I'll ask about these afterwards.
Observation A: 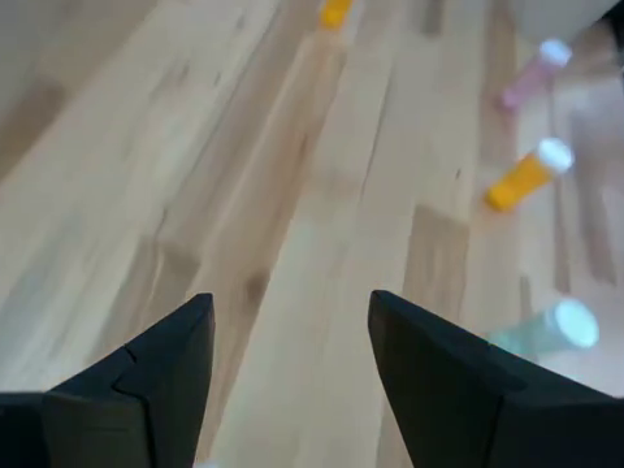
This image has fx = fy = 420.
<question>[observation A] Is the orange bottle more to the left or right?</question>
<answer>Right.</answer>
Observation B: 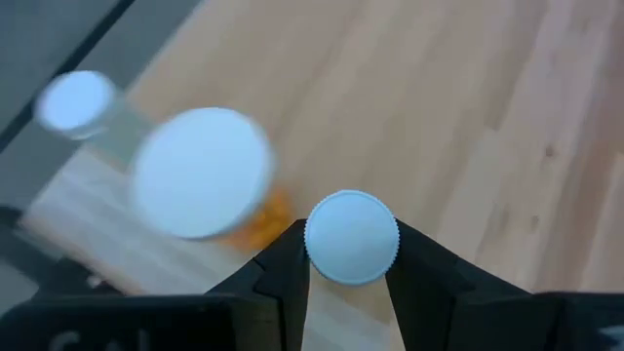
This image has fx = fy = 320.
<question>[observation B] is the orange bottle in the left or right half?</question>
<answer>Left.</answer>
